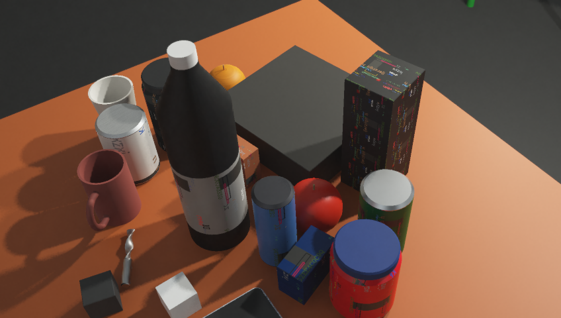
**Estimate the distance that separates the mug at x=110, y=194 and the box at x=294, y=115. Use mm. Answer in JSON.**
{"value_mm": 299}

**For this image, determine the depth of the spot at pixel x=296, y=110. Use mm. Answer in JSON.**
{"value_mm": 889}

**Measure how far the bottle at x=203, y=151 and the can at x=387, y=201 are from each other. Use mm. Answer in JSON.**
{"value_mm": 227}

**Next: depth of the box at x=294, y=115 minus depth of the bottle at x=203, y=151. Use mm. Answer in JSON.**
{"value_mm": 240}

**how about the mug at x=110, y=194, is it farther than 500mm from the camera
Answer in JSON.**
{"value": true}

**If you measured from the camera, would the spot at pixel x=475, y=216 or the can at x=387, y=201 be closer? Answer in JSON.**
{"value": "can at x=387, y=201"}

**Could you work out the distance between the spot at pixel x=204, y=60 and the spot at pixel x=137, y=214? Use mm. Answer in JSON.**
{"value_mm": 373}

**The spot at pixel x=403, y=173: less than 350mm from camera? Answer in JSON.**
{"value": false}

